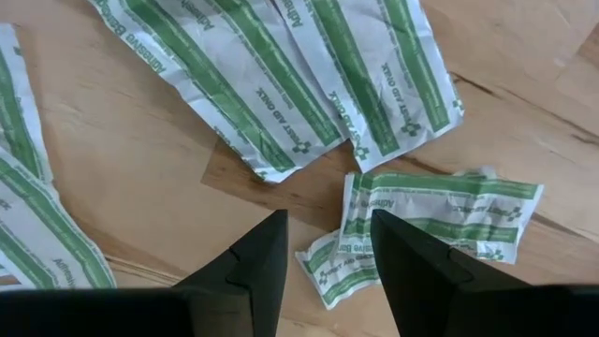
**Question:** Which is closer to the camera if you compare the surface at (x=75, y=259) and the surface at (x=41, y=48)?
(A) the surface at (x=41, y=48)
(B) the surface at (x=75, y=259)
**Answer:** (A)

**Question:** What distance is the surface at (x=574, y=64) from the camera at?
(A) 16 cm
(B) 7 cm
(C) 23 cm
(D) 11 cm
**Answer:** (D)

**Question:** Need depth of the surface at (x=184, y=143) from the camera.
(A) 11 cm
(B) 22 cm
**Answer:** (A)

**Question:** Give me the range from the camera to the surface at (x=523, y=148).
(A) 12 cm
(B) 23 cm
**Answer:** (A)

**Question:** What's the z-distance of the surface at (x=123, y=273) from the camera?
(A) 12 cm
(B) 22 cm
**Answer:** (A)

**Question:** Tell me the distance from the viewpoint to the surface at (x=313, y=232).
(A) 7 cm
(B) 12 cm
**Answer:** (B)

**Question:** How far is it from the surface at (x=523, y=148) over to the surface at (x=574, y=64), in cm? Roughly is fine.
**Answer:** 3 cm

